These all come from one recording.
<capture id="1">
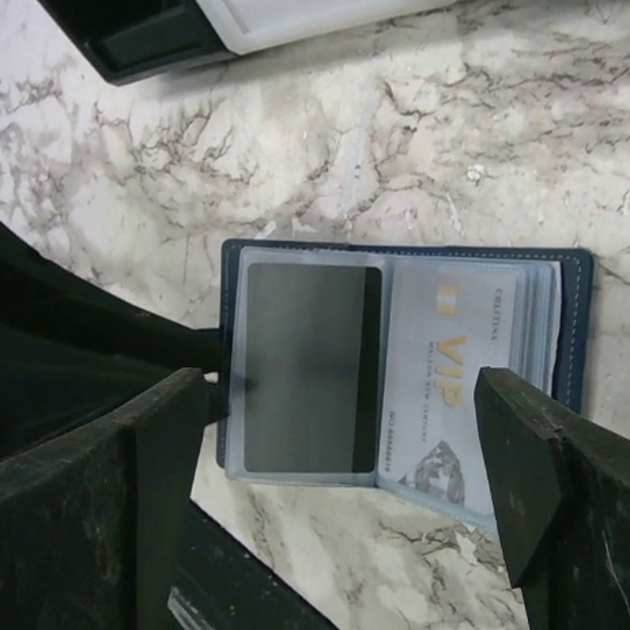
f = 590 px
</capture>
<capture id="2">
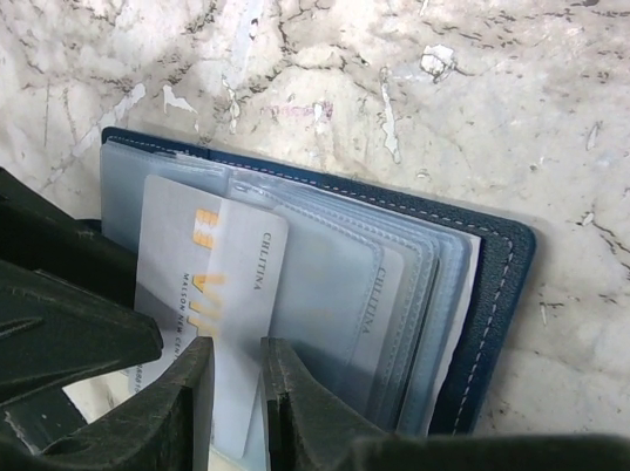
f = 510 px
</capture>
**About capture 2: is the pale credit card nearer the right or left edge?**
left

